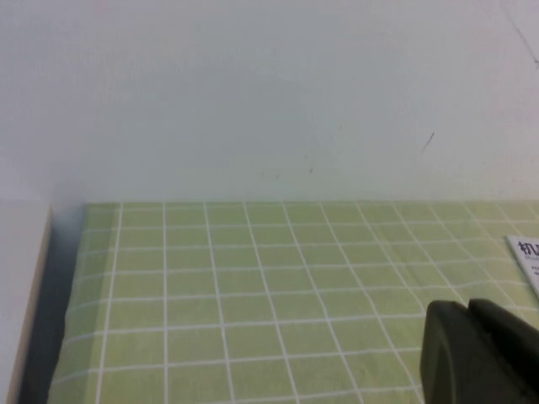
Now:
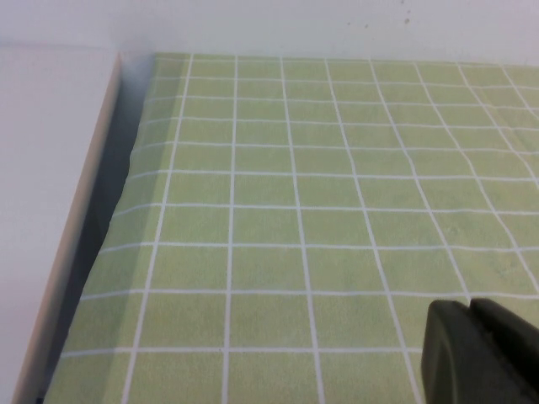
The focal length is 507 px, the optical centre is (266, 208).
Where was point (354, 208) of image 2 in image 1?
[277, 358]
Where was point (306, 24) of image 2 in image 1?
[225, 176]
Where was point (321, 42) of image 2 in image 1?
[239, 189]
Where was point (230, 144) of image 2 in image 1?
[161, 298]
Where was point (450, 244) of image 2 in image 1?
[360, 389]
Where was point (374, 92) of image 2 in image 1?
[288, 234]
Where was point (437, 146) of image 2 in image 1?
[344, 288]
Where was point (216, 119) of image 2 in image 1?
[148, 273]
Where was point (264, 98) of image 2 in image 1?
[190, 247]
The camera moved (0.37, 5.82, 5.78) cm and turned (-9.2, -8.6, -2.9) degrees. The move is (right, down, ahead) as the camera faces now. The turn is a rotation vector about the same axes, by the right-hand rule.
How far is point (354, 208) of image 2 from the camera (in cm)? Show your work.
Match in image 1: (277, 358)
Lens distortion: small
With the camera's turn undone = (277, 358) rotated by (9.2, 8.6, 2.9) degrees = (347, 276)
Shift in y = 276 - 208 = 68 px
Pixels from centre = 276 - 208 = 68 px
Depth = (focal length * move down - pixels from centre * move ahead) / shift = (507 * 5.82 - 68 * 5.78) / 68 = (2950.74 - 393.04) / 68 = 2557.7 / 68 = 37.6 cm
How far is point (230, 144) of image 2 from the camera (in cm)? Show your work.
Match in image 1: (161, 298)
Lens distortion: small
With the camera's turn undone = (161, 298) rotated by (9.2, 8.6, 2.9) degrees = (237, 211)
Shift in y = 211 - 144 = 67 px
Pixels from centre = 211 - 208 = 3 px
Depth = (focal length * move down - pixels from centre * move ahead) / shift = (507 * 5.82 - 3 * 5.78) / 67 = (2950.74 - 17.34) / 67 = 2933.4 / 67 = 43.8 cm
